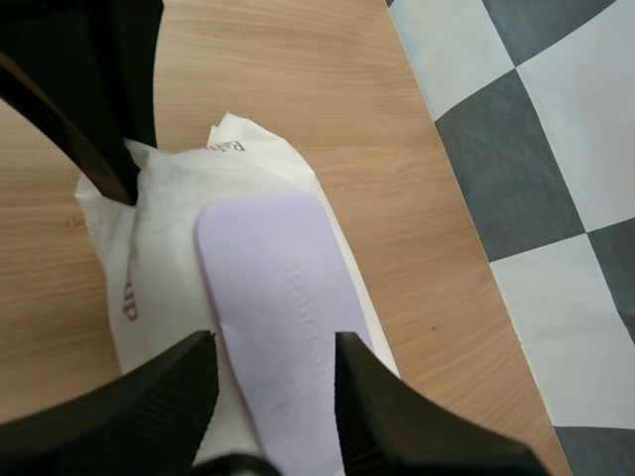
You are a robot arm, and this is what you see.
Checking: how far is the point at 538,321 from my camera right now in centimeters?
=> 33.7 cm.
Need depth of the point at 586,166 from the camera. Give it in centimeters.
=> 29.5 cm.
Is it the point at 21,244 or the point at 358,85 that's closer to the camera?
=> The point at 21,244.
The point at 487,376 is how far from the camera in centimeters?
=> 31.2 cm.
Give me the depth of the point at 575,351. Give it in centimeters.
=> 31.7 cm.
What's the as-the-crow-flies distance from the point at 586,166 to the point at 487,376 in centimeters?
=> 18.4 cm.
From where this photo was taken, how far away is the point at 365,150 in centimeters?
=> 32.2 cm.
